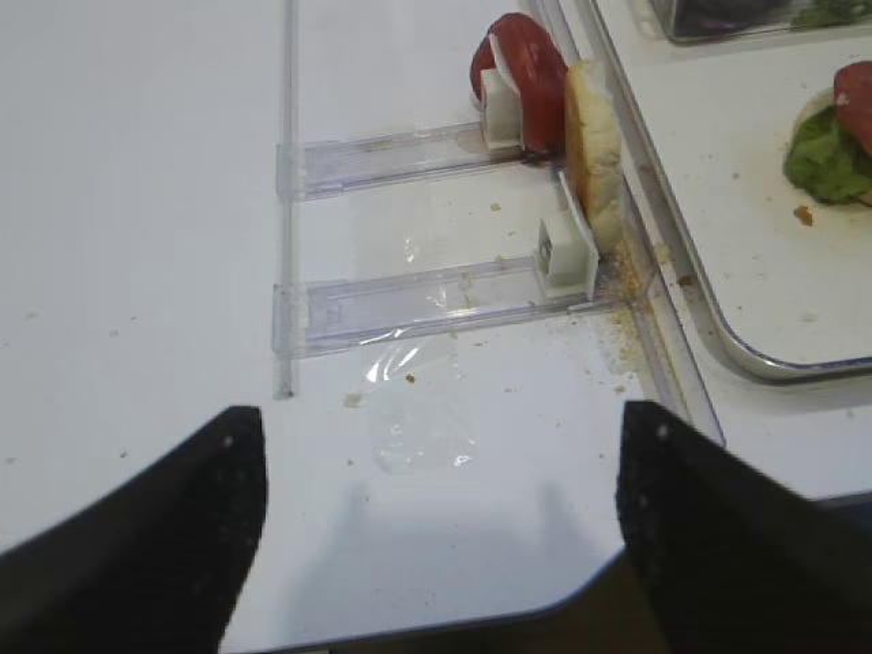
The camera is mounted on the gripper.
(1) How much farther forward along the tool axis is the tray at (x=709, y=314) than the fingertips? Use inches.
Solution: 7.2
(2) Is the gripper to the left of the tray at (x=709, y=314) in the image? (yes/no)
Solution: yes
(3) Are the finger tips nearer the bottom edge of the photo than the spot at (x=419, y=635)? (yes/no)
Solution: no
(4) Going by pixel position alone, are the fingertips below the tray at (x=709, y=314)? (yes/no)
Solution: yes
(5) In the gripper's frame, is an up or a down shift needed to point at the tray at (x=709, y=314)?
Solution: down
